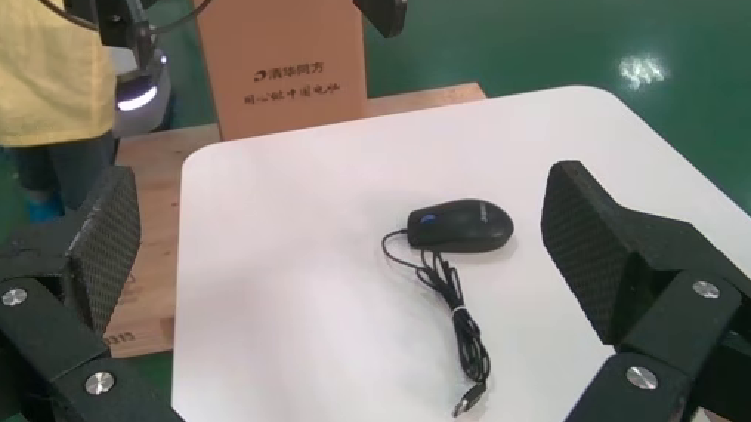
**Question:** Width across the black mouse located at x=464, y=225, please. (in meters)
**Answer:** 0.044

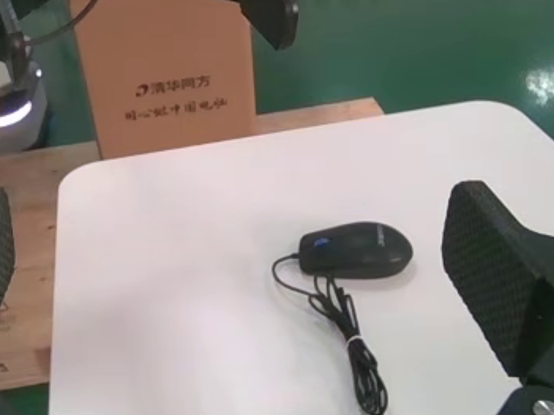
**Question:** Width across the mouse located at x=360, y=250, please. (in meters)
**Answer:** 0.044

